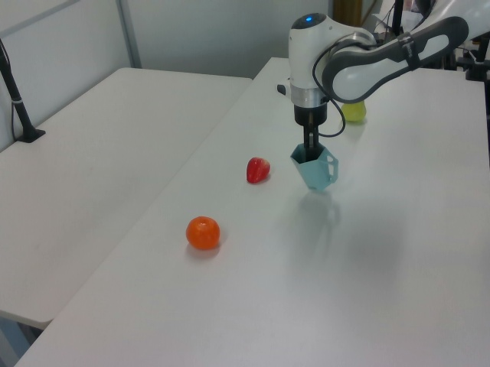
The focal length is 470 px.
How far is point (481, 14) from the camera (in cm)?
79.2
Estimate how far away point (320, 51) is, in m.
0.92
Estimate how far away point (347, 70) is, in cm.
84.4
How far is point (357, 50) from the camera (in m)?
0.86
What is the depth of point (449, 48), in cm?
81.1
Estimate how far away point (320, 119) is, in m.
1.03
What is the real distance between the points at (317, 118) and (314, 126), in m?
0.02
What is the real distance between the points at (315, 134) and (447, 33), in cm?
34.9
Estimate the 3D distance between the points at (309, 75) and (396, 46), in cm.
19.4
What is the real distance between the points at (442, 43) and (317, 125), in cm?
31.7
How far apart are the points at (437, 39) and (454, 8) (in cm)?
5.7
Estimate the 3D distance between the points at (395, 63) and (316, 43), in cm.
16.3
